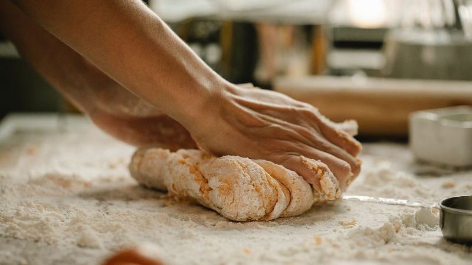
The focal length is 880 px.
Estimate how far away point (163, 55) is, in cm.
85.9
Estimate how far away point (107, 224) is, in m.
0.815
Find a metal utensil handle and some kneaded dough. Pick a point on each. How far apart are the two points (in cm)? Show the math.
Metal utensil handle: at (389, 201), depth ≈ 91.2 cm
Kneaded dough: at (233, 182), depth ≈ 85.1 cm
Gap across the image ≈ 16.3 cm
Depth gap = 91.2 - 85.1 = 6.1 cm
Total distance = √(gap across the image² + depth gap²) = √(16.3² + 6.1²) = 17.4 cm
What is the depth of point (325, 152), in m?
0.912
